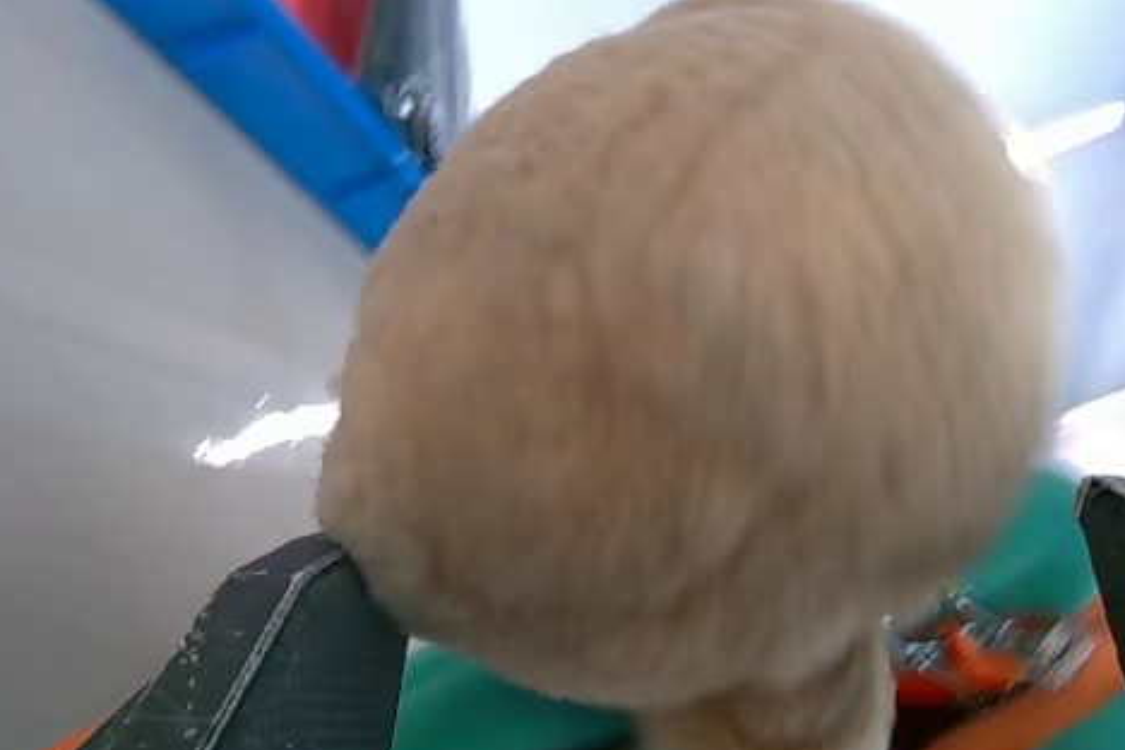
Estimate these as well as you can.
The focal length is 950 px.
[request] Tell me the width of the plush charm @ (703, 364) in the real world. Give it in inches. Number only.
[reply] 2.5
